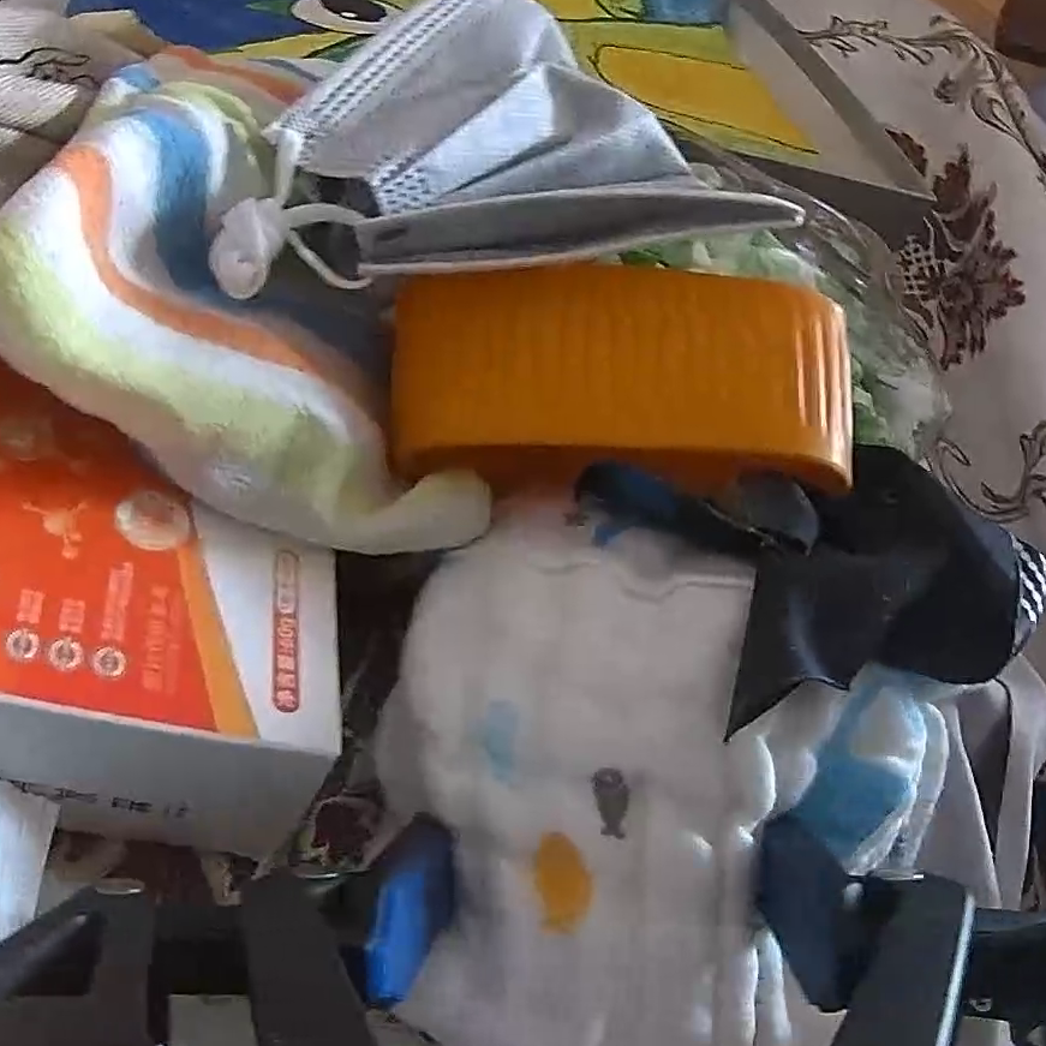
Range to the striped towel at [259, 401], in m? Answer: 0.137m
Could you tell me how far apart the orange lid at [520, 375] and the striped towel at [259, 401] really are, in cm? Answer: 5.1cm
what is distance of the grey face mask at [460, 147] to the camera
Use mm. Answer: 158mm
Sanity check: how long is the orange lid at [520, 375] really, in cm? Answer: 9.2cm
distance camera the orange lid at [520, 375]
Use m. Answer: 0.166m
